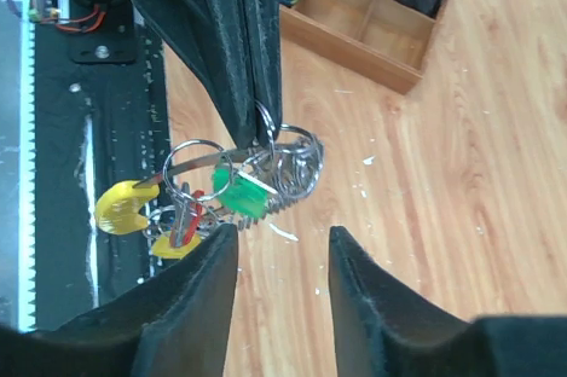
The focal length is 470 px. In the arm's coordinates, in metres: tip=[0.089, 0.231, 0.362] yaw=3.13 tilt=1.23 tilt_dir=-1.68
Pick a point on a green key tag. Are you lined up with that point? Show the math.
Green key tag: pixel (246, 197)
Spot straight below the gripper: (208, 311)
Offset right in the image ≈ -0.012 m, ignoring height (the point only appears right of the landing spot because of the viewpoint)
Offset up in the image ≈ 0.014 m
Image right, in the arm's axes = (cos(yaw), sin(yaw)) = (cos(3.13), sin(3.13)) = (-1.000, 0.012)
Image up, in the arm's axes = (-sin(yaw), cos(yaw)) = (-0.012, -1.000)
Move = offset right × image right + offset up × image up = -0.012 × (-1.000, 0.012) + 0.014 × (-0.012, -1.000) = (0.012, -0.014) m
New position = tip + move = (0.089, 0.231) + (0.012, -0.014) = (0.101, 0.217) m
Distance to move = √(0.012² + (-0.014)²) = 0.018 m
Lined up (within 0.02 m)? 0.018 < 0.02, so yes
